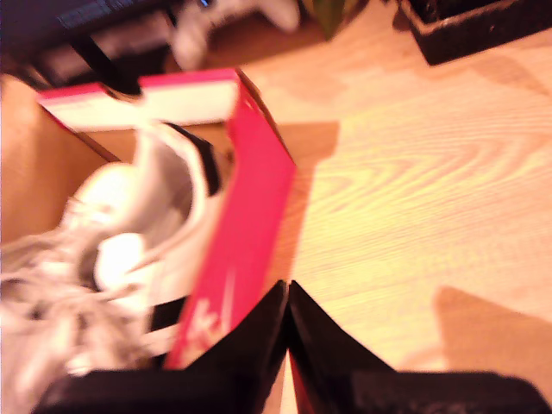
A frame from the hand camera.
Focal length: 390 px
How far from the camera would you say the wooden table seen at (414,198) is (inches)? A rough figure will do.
I'd estimate 11 in.
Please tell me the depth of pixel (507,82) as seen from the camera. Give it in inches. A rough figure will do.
Pixel (507,82) sits about 12 in away.
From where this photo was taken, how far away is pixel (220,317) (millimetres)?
Depth: 234 mm.
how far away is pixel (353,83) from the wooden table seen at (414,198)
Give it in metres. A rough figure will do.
They're about 0.15 m apart.
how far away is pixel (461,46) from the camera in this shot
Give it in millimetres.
That's 328 mm.
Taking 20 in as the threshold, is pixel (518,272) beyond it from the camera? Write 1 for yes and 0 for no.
0
